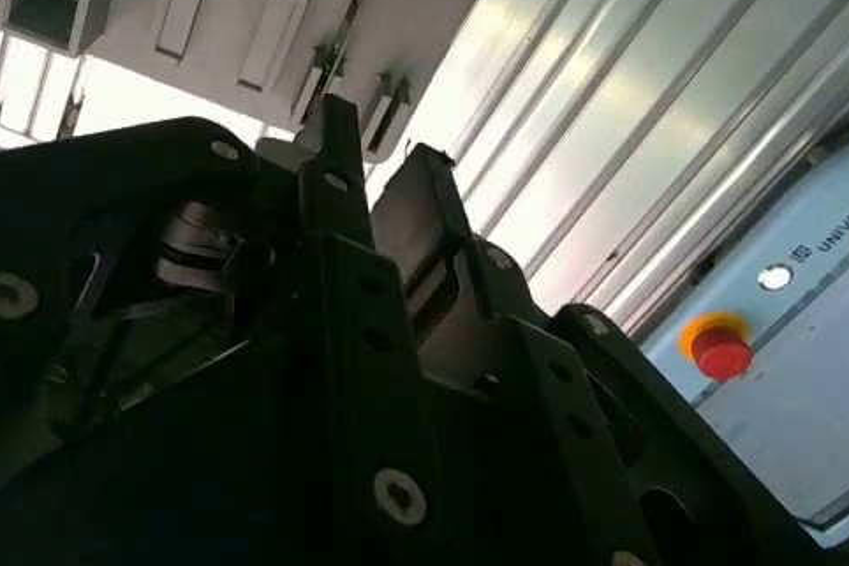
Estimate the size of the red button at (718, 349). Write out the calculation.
True span ≈ 3.0 cm
Edges: (706, 330), (736, 376)
Span in the image = √((736 − 706)² + (376 − 330)²) = 55 px
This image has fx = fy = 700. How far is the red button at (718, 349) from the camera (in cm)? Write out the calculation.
Distance = focal length × true span / span in the image = 700 × 3.0 / 55 = 38.2 cm
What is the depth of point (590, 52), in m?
0.35
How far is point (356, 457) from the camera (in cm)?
6.7
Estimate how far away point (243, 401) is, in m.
0.08
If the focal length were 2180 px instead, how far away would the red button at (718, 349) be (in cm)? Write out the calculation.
Distance = focal length × true span / span in the image = 2180 × 3.0 / 55 = 118.9 cm
